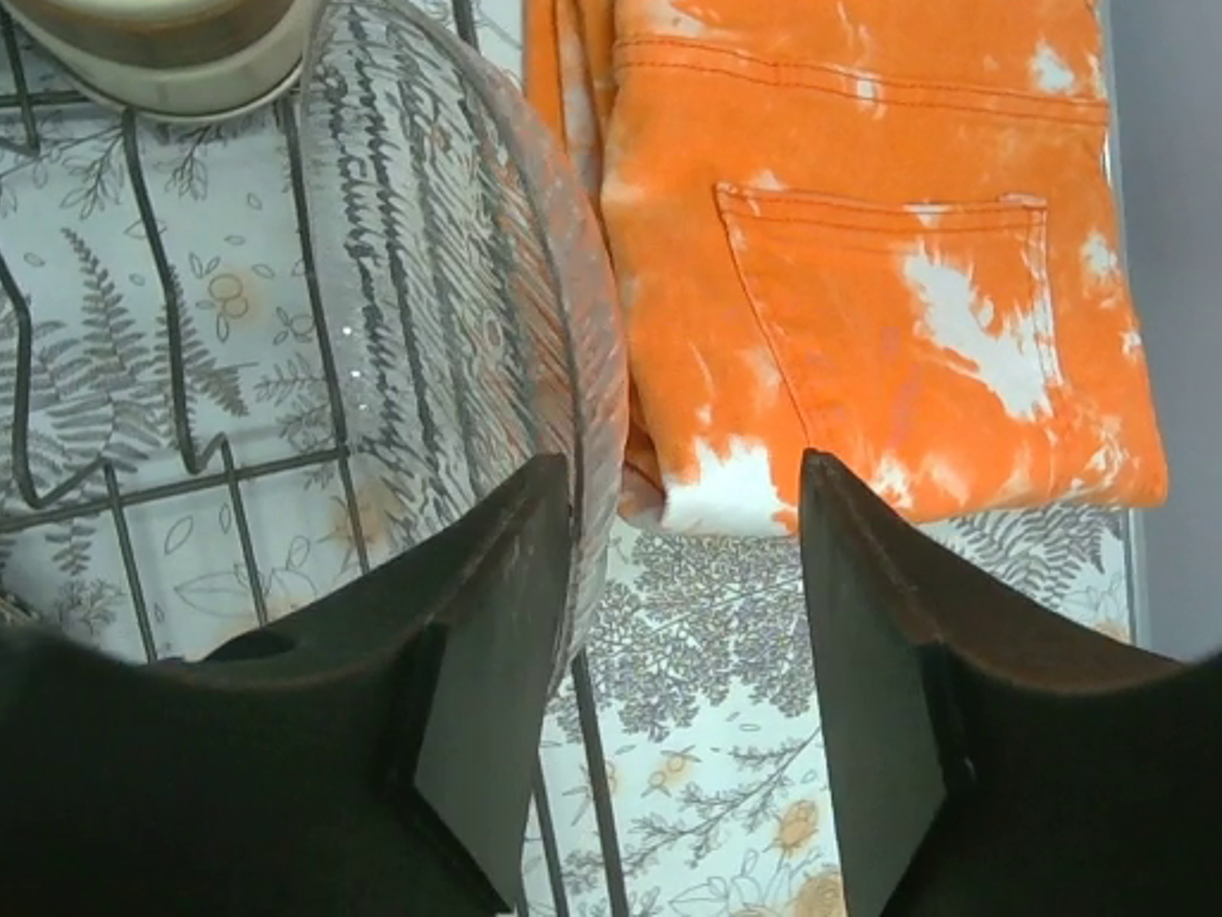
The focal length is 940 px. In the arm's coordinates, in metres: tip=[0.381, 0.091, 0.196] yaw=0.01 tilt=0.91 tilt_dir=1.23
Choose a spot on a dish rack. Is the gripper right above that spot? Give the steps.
Dish rack: pixel (210, 463)
Spot straight below the gripper: (467, 393)
Offset right in the image ≈ -0.079 m
Offset up in the image ≈ -0.019 m
Image right, in the arm's axes = (cos(yaw), sin(yaw)) = (cos(0.01), sin(0.01)) = (1.000, 0.010)
Image up, in the arm's axes = (-sin(yaw), cos(yaw)) = (-0.010, 1.000)
Move = offset right · image right + offset up · image up = -0.079 · (1.000, 0.010) + (-0.019) · (-0.010, 1.000) = (-0.079, -0.020) m
Goal = tip + move = (0.381, 0.091) + (-0.079, -0.020) = (0.302, 0.071) m
Length of the move = √((-0.079)² + (-0.020)²) = 0.081 m
Lined up (within 0.02 m)? 0.081 ≥ 0.02, so no
